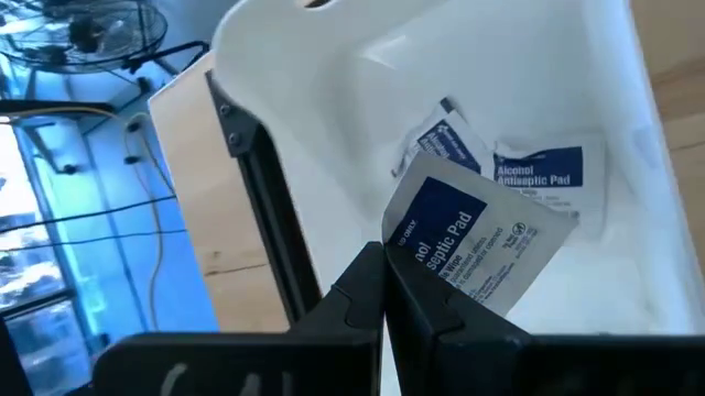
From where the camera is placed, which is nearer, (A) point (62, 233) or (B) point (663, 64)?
(B) point (663, 64)

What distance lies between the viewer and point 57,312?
6.748 feet

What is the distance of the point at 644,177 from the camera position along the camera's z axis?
0.148 metres

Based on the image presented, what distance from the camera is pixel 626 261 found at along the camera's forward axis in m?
0.156

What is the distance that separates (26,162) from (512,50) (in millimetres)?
2676

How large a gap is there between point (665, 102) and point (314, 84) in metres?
0.159

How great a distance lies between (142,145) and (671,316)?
1.825 meters

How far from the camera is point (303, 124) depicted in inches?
7.69

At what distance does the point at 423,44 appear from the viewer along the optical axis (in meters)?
0.183

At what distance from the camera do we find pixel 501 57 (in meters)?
0.166

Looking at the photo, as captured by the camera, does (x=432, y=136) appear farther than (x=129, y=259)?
No

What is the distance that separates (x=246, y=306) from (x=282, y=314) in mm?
40

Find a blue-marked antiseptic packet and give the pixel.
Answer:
(468,244)

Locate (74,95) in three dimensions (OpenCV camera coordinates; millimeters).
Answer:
(-1395, -537, 1755)

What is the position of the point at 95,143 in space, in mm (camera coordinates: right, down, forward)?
(-1303, -298, 1774)

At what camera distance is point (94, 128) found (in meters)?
1.752

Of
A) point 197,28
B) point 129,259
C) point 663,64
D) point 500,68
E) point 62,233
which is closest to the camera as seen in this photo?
point 663,64

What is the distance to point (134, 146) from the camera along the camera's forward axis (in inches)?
63.79
